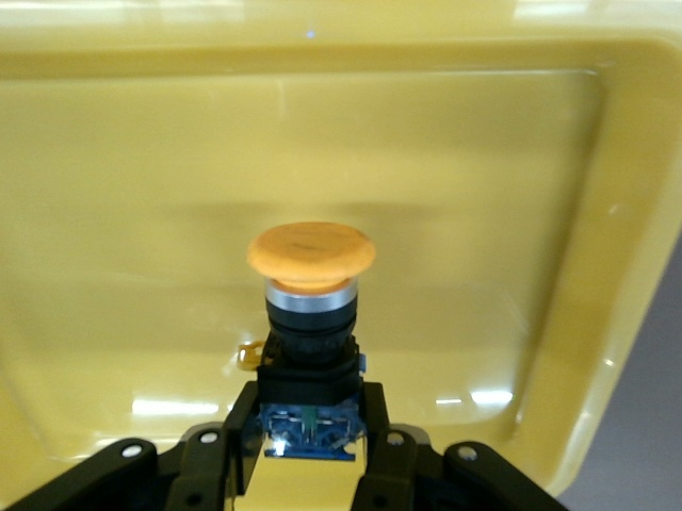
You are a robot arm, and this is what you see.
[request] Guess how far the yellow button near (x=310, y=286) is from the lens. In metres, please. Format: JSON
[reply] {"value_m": 0.129}
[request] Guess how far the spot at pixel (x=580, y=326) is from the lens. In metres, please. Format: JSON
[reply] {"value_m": 0.194}
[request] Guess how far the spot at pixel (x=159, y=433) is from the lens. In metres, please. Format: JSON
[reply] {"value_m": 0.245}
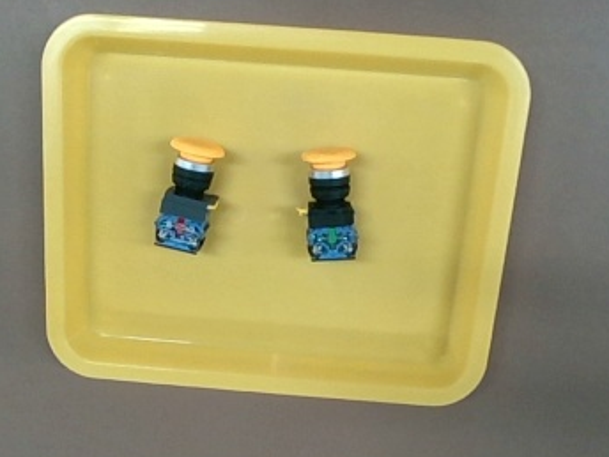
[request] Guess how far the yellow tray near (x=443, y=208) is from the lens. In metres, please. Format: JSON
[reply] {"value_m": 0.521}
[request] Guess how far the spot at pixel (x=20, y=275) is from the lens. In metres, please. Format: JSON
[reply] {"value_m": 0.529}
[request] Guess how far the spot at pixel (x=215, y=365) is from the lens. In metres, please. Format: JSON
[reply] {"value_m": 0.522}
